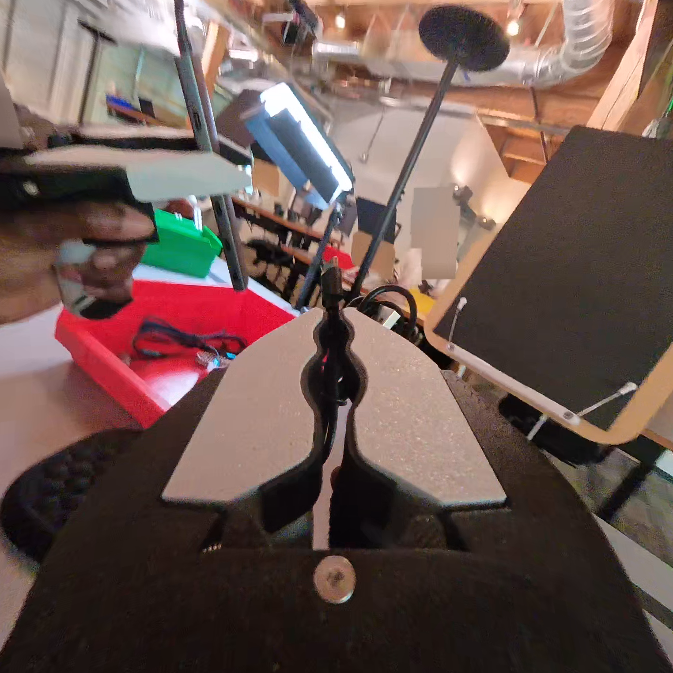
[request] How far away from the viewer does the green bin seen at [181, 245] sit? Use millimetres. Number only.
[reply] 811
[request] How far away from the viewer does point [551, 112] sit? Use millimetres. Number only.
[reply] 4204
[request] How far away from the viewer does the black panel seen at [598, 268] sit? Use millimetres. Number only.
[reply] 546
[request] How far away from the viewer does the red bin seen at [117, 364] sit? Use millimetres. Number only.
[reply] 362
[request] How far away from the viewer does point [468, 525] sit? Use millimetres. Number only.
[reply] 61
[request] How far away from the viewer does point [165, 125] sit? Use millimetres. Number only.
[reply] 4665
